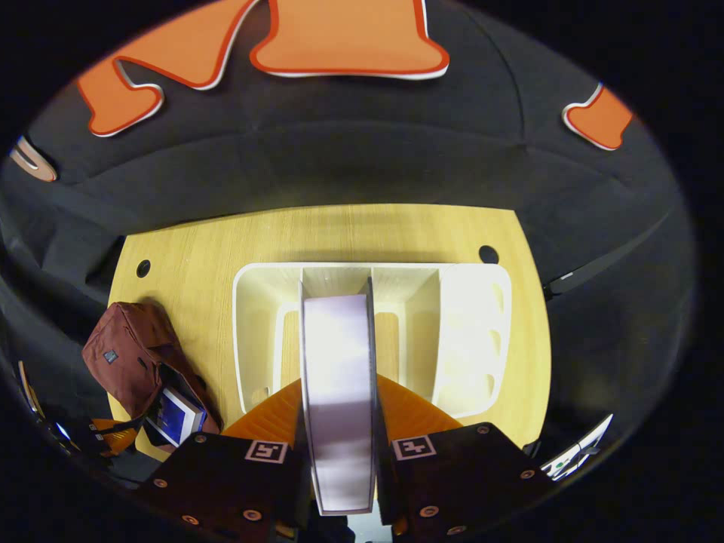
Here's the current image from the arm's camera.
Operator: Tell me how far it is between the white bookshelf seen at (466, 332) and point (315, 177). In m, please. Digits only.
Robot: 0.303
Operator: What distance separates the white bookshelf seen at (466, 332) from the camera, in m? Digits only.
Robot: 0.268
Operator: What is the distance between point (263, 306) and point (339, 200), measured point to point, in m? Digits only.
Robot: 0.239
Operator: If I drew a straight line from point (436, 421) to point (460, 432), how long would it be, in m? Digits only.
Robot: 0.021
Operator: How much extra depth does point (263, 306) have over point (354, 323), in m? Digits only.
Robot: 0.216
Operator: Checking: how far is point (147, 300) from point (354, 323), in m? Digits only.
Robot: 0.567
